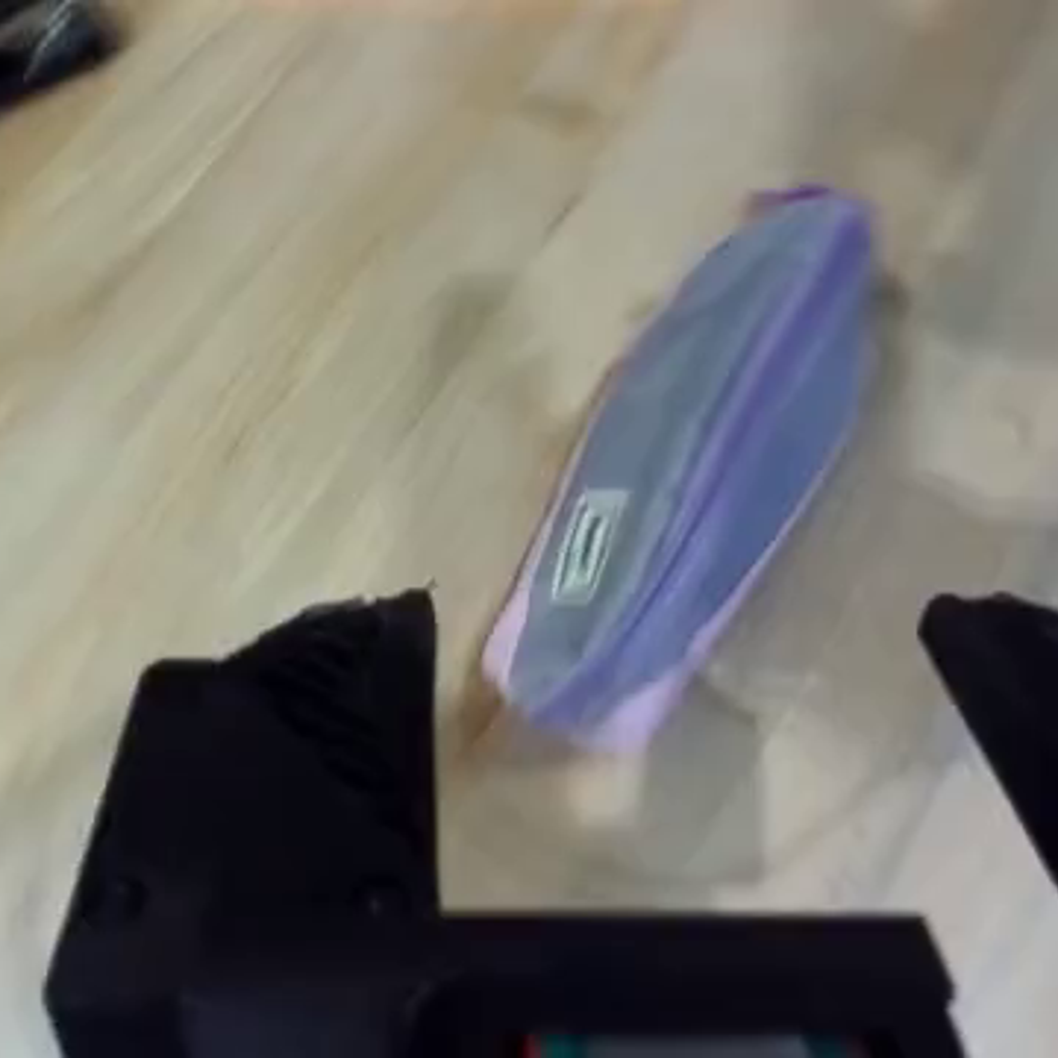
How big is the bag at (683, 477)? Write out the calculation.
True span ≈ 20.9 cm
Edges: (525, 715), (864, 206)
Apparent span = √((864 − 525)² + (715 − 206)²) = 612 px
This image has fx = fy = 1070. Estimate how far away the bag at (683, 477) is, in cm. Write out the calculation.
Distance from the camera = focal length × true span ÷ apparent span = 1070 × 20.9 ÷ 612 = 36.5 cm
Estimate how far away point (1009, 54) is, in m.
0.489
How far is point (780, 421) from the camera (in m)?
0.356
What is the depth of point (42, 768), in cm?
39.7
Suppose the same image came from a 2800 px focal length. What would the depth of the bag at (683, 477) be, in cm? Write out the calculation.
Distance from the camera = focal length × true span ÷ apparent span = 2800 × 20.9 ÷ 612 = 95.6 cm
